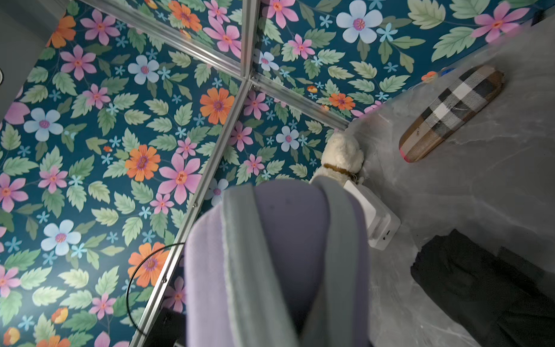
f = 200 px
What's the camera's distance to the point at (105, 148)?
60.0 centimetres
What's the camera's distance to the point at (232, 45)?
58.4 centimetres
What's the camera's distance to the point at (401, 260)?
32.0 centimetres
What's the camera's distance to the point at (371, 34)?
37.7 centimetres
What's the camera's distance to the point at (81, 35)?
60.5 centimetres
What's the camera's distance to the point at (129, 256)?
59.5 centimetres
